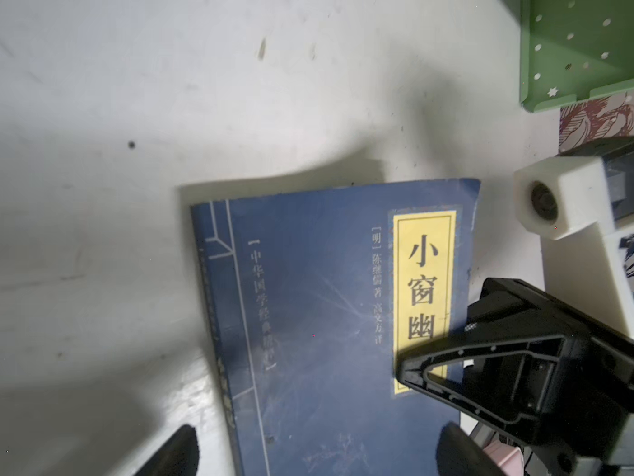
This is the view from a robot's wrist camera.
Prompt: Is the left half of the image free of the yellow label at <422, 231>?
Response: Yes

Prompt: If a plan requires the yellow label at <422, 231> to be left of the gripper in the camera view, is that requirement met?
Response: No

